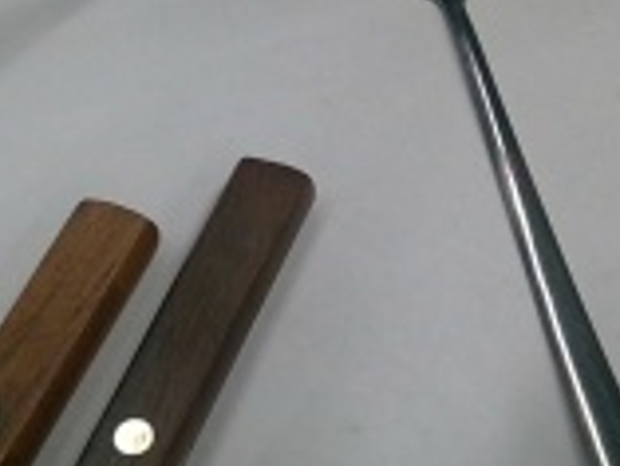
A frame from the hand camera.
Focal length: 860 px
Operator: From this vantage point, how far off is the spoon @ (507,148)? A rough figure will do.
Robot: Approx. 0.19 meters.
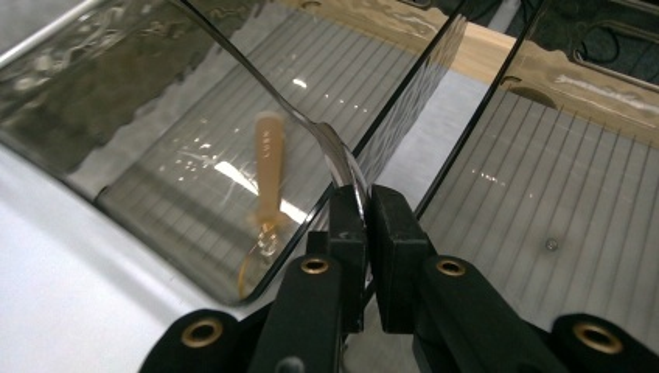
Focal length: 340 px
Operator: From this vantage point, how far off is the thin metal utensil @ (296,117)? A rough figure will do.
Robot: Approx. 0.25 meters.
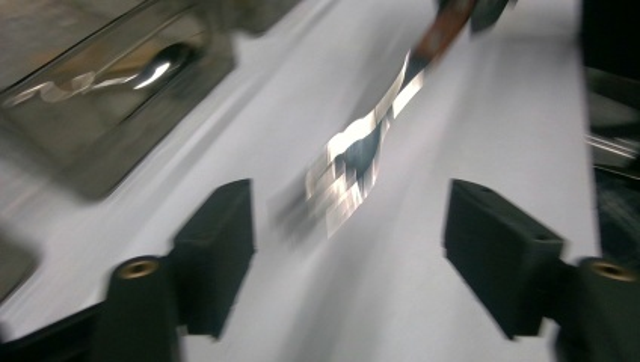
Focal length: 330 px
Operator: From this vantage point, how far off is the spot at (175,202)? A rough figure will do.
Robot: Approx. 0.19 meters.
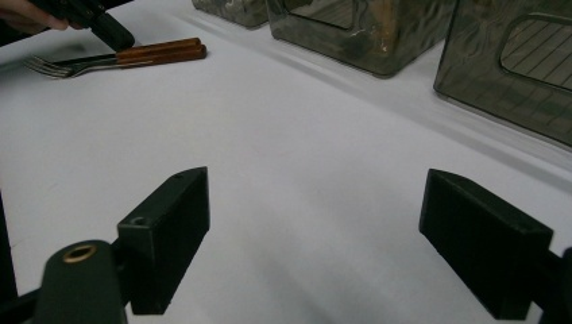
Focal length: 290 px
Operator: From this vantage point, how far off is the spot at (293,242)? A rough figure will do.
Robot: Approx. 0.15 meters.
